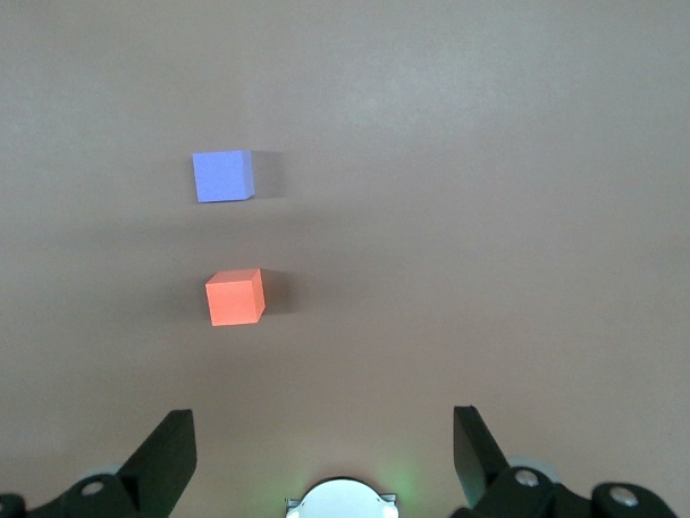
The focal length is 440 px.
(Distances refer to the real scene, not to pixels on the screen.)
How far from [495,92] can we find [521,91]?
3.5 centimetres

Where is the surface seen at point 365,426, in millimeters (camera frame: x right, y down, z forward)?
(34, 271, 712)

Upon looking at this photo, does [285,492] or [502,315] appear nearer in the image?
[502,315]

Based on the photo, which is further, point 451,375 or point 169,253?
point 451,375

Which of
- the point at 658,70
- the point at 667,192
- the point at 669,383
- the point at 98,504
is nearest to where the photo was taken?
the point at 98,504

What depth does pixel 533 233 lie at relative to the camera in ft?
2.06

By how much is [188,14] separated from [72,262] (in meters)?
0.38

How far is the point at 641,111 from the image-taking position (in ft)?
1.91

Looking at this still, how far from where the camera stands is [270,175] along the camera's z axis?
0.61m

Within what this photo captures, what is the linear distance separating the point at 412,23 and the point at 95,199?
49.2 cm

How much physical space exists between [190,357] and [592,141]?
666 mm

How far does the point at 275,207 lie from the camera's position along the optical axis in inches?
24.41

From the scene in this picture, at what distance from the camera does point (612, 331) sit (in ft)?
2.19

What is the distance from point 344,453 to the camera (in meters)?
0.72

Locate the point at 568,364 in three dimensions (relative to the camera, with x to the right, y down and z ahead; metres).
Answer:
(0.351, 0.165, 0.681)

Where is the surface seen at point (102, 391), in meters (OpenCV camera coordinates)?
(-0.381, 0.208, 0.695)

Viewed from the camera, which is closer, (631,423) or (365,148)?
(365,148)

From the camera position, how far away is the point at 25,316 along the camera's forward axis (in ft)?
2.17

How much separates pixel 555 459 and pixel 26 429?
868 millimetres

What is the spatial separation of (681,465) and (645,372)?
19.7cm

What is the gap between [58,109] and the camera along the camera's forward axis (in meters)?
0.59

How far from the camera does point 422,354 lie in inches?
26.70

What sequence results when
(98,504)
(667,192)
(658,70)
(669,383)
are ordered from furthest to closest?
1. (669,383)
2. (667,192)
3. (658,70)
4. (98,504)
